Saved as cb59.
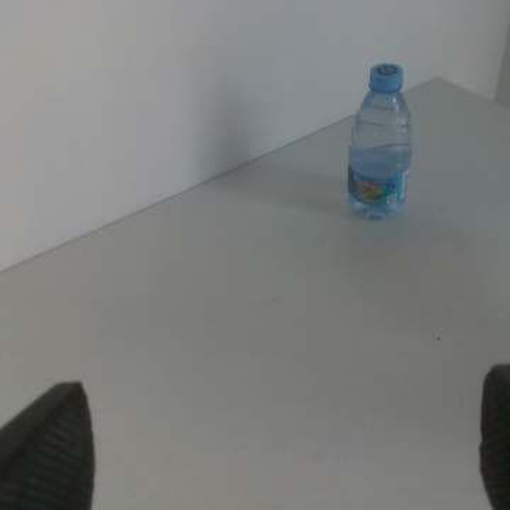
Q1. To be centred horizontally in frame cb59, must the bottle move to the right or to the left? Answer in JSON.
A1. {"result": "left"}

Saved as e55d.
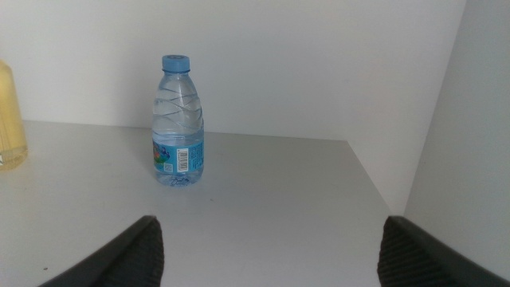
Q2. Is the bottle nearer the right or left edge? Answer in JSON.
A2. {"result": "left"}

